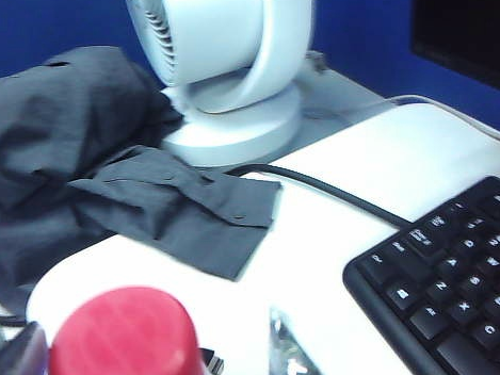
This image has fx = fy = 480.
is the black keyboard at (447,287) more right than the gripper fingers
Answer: yes
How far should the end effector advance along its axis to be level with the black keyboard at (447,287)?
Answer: 167 millimetres
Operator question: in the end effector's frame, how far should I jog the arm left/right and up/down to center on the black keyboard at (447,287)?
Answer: right: 171 millimetres / down: 176 millimetres
